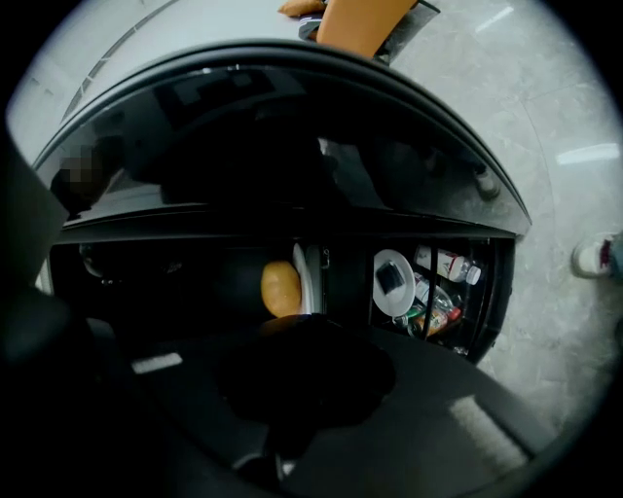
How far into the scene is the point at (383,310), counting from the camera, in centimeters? 30.9
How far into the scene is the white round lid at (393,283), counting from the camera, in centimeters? 28.8
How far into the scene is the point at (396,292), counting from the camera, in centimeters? 27.9
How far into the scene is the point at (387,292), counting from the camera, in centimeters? 29.8
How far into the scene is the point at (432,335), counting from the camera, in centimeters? 30.0
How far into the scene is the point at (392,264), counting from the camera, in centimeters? 29.7
